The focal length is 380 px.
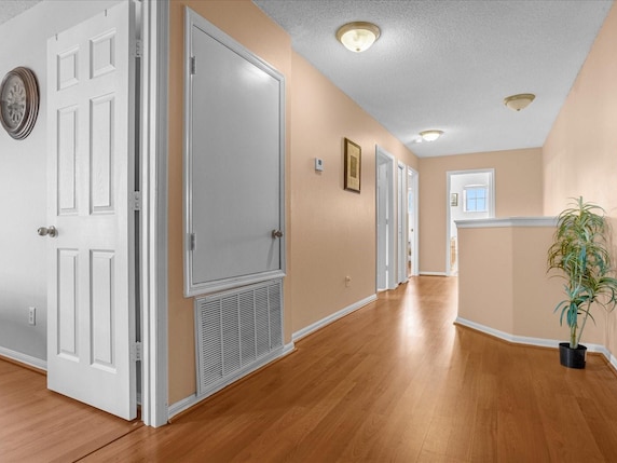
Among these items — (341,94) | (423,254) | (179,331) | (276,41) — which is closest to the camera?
(179,331)

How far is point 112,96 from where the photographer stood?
6.51ft

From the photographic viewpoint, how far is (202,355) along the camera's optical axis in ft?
7.01

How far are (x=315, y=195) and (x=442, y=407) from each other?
2.13 meters

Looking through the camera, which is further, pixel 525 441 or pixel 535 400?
pixel 535 400

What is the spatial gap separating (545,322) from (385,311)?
68.1 inches

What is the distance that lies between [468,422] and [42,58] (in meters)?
3.41

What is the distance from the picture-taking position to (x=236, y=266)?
2.41m

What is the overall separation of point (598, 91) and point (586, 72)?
21.1 inches

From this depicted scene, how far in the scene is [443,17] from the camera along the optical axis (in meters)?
2.78

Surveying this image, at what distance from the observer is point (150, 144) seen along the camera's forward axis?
1.90 metres

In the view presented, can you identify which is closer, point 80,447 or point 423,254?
point 80,447

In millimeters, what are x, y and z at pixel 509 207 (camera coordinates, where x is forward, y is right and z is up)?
(7349, 3917, 461)

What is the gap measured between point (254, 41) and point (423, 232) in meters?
6.27

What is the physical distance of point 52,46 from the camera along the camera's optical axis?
2.26 meters

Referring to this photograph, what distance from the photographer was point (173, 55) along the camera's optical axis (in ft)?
6.43

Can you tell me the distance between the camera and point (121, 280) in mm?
1933

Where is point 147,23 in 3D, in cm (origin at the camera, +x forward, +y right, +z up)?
(191, -79, 102)

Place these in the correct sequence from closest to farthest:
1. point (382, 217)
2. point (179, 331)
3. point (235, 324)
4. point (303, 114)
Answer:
point (179, 331)
point (235, 324)
point (303, 114)
point (382, 217)

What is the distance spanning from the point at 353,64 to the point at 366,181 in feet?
5.32

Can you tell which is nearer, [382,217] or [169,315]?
[169,315]

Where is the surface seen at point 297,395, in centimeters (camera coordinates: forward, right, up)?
(220, -6, -94)

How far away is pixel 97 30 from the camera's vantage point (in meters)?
2.05
